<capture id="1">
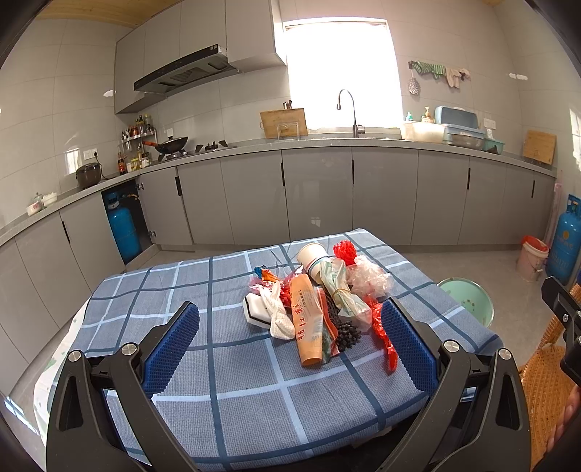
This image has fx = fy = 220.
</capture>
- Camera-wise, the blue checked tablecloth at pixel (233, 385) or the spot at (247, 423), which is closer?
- The spot at (247, 423).
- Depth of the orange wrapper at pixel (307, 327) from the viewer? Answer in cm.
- Approx. 33.9 cm.
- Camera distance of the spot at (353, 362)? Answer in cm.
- Approx. 29.9 cm.
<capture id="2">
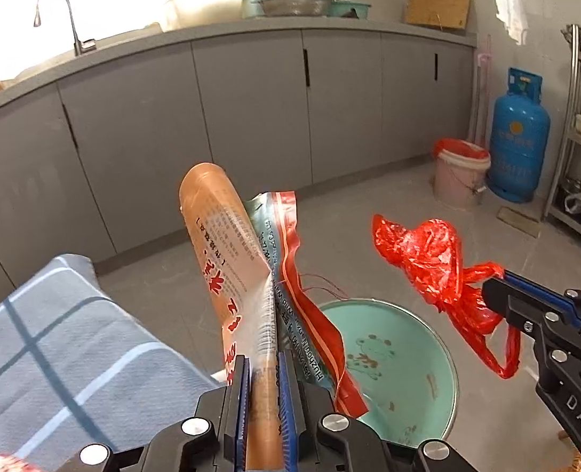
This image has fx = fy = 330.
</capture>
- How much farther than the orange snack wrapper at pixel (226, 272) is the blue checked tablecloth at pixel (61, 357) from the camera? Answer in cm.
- Approx. 8.0 cm.
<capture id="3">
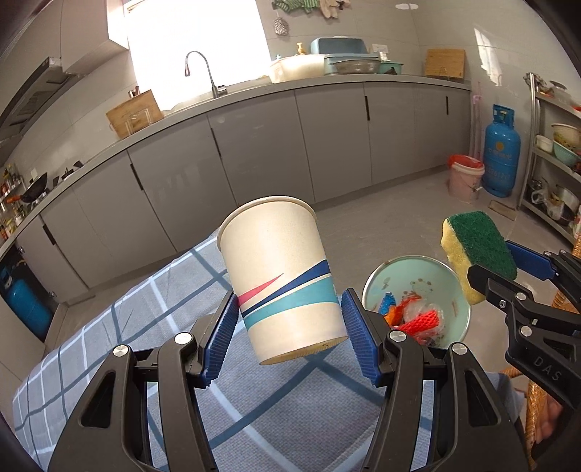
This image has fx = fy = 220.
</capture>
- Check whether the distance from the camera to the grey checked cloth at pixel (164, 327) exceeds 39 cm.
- No.
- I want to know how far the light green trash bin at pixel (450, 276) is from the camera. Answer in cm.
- Approx. 36.0 cm.
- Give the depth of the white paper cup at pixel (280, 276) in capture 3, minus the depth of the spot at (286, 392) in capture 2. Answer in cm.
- 2.3 cm.
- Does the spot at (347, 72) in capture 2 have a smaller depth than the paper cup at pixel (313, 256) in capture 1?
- No.
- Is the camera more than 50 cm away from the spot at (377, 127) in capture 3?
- Yes.
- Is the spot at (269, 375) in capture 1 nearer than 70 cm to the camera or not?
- Yes.
